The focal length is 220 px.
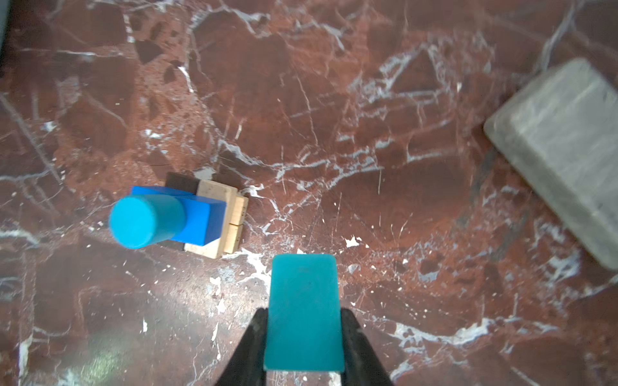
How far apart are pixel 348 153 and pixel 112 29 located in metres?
0.267

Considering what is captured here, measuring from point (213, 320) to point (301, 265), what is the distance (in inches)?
6.78

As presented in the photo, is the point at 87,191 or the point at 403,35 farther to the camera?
the point at 87,191

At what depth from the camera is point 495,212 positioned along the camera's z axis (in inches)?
7.83

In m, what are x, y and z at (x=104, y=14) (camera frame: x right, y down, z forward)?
(-0.200, -0.173, 0.222)

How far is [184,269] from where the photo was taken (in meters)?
0.219

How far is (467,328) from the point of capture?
202 mm

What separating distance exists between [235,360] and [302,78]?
21.0 cm

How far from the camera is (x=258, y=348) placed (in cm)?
7.3

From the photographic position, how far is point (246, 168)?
21.4 cm

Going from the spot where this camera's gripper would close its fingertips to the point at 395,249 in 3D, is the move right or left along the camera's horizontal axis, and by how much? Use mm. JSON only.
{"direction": "right", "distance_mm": 90}

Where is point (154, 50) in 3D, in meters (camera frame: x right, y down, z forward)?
(-0.147, -0.136, 0.219)

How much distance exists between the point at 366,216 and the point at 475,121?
0.128m

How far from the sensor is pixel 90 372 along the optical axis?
227mm

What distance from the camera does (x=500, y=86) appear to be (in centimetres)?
19.7

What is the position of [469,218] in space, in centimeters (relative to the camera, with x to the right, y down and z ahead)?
(15.5, 2.1, 20.0)

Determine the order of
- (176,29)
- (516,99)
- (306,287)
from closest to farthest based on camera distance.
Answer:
(306,287) → (516,99) → (176,29)

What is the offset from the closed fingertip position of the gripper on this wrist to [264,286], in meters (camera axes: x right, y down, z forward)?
(-0.035, 0.034, 0.119)

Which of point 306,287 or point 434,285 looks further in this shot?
point 434,285

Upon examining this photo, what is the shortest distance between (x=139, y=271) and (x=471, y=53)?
1.235 feet

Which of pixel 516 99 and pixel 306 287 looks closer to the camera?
pixel 306 287

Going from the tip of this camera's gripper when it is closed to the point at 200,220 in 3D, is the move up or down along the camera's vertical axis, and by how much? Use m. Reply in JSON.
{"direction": "up", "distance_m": 0.033}

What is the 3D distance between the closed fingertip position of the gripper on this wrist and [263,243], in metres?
0.124

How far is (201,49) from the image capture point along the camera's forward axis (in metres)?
0.216

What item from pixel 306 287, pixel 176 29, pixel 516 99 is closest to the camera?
pixel 306 287

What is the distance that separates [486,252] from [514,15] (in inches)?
7.92

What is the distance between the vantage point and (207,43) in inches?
8.47
